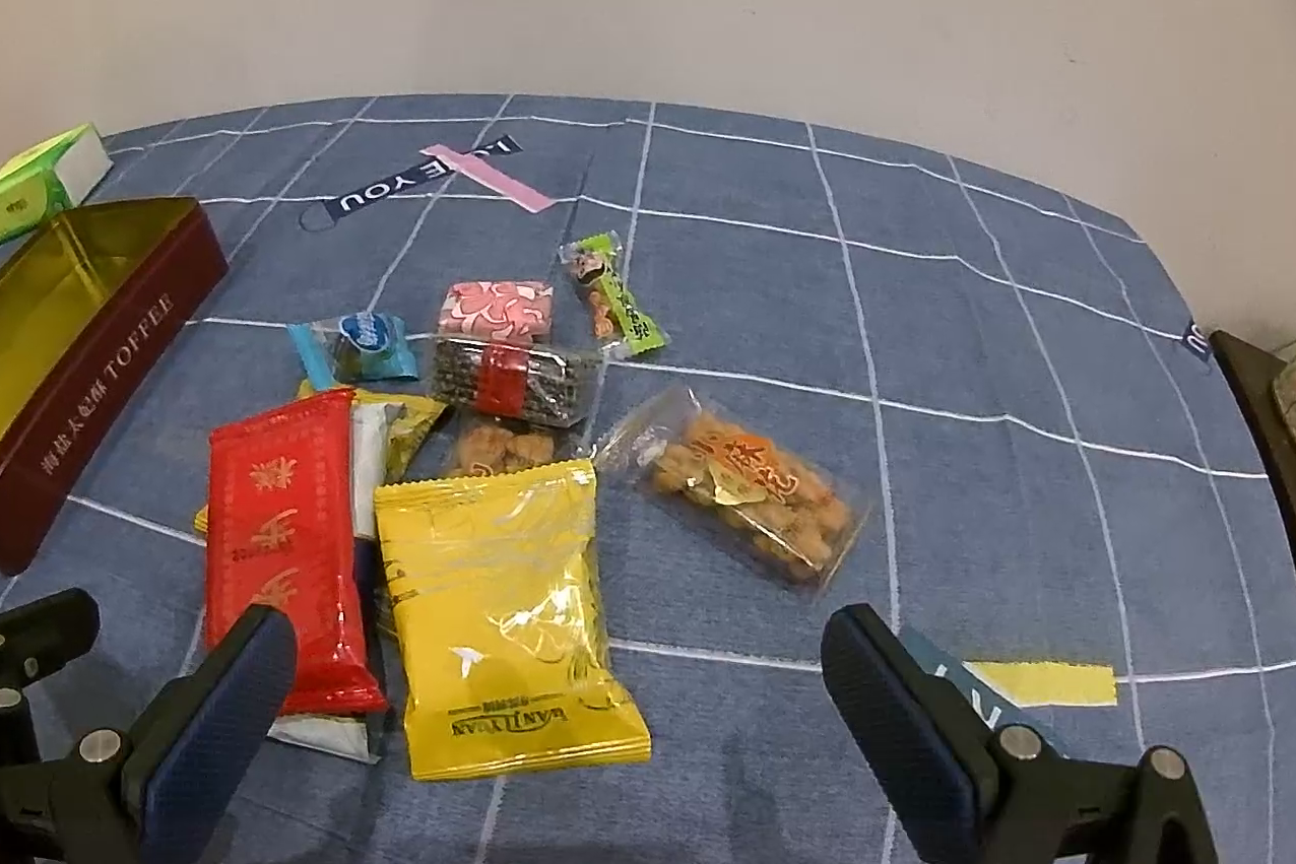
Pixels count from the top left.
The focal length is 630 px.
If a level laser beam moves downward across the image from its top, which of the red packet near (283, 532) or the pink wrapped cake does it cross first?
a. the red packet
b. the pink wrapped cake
b.
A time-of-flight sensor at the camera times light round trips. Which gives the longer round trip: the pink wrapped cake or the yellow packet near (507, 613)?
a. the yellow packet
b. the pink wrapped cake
b.
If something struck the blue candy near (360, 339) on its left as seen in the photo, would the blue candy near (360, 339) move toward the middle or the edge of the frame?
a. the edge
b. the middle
b.
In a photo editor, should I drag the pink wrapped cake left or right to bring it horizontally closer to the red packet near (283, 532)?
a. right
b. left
b.
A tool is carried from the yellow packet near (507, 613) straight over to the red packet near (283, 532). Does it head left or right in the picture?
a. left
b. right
a.
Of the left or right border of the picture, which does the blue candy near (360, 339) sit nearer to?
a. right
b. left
b.
